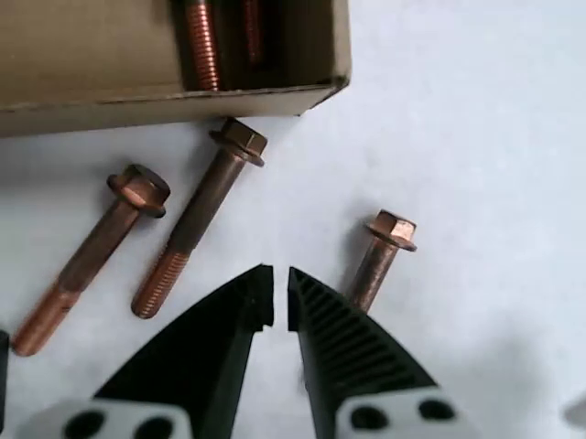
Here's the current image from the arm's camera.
Estimate the camera's range to the cardboard box at <166, 96>.
Answer: 101 mm.
what is distance of the surface at <39, 19> to the camera
Answer: 139 mm.
I want to know how far the cardboard box at <166, 96> is from the surface at <39, 19>.
Answer: 77 mm.
So which is further, the surface at <81, 288> or the surface at <436, 358>?
Answer: The surface at <436, 358>.
Need to know the nearer one: the surface at <522, 387> or the surface at <135, 124>.
Answer: The surface at <135, 124>.
Give me the range from the camera to the surface at <491, 41>.
Answer: 164 mm.
